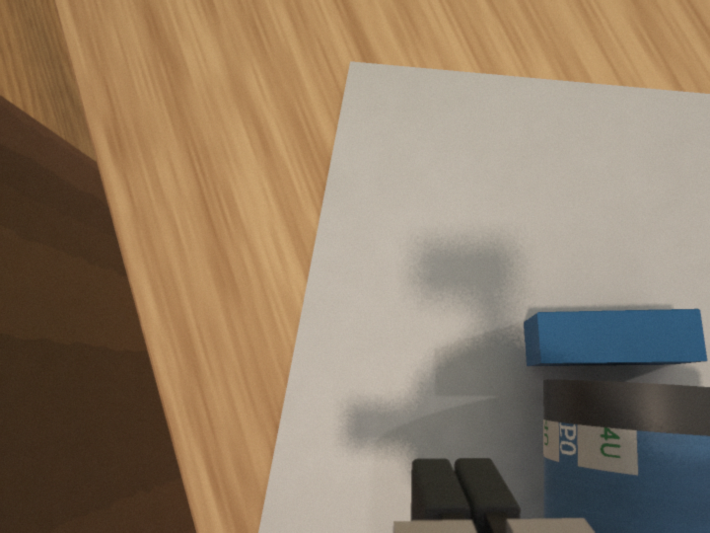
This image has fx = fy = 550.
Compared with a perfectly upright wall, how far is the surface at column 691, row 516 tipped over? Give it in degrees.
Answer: 89
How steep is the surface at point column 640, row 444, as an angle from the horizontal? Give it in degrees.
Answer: 22
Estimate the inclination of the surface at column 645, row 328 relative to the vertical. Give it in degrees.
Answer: 90
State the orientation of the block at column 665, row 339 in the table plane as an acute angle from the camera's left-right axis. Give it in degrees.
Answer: 0
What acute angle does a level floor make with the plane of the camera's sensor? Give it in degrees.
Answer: 14
